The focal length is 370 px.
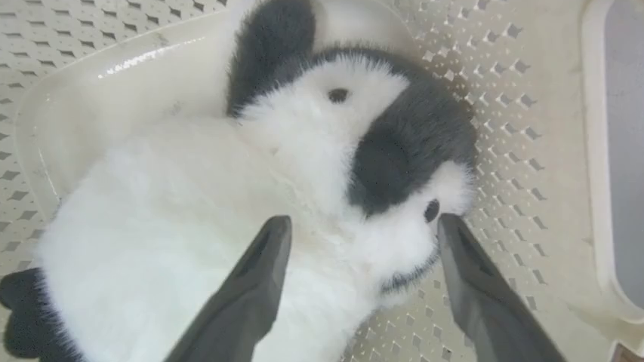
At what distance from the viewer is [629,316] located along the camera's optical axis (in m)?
0.098

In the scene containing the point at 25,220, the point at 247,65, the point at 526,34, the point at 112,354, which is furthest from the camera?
the point at 25,220

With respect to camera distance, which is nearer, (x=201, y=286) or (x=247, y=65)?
(x=201, y=286)

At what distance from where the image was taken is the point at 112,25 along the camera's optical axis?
20.2cm

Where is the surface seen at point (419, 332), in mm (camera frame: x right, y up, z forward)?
(53, -85, 196)

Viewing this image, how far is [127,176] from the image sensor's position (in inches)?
6.07

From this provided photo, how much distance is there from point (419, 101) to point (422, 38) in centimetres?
5.0

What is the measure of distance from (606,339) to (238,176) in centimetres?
14.5

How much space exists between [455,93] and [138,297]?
0.530 ft

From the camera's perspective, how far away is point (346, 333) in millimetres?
170

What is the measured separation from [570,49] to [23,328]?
214 mm

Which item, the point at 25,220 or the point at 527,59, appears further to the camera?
the point at 25,220

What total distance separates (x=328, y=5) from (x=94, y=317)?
180mm

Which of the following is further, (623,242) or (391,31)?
(623,242)

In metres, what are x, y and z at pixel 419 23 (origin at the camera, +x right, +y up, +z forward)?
(0.048, 0.079, 0.183)

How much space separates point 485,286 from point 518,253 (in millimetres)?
95

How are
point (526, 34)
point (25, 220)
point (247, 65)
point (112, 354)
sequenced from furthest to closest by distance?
1. point (25, 220)
2. point (247, 65)
3. point (112, 354)
4. point (526, 34)

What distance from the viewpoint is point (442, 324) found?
0.628 feet

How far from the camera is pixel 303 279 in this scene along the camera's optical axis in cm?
15.1

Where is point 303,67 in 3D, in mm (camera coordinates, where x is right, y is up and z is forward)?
(-8, 52, 176)

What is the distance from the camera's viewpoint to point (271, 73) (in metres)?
0.187

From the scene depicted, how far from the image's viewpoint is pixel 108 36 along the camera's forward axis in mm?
214

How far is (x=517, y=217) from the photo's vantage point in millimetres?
150
